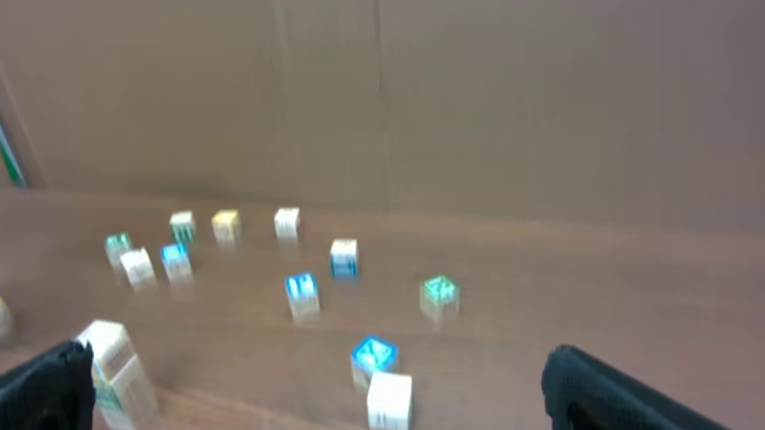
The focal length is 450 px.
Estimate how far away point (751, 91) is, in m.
0.47
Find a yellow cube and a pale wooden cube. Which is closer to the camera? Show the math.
Yellow cube: pixel (226, 219), depth: about 62.8 cm
Pale wooden cube: pixel (388, 398), depth: about 33.0 cm
Comparison: 33.0 < 62.8
Closer to the camera: pale wooden cube
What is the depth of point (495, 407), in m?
0.35
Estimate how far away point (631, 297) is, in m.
0.45
